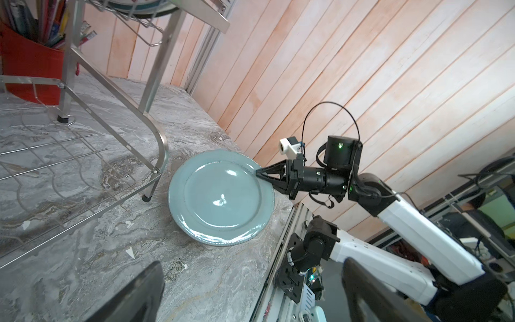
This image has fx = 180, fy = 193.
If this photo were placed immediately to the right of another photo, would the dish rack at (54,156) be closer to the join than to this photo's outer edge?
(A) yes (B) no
(A)
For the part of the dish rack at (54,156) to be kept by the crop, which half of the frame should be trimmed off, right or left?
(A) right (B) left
(A)
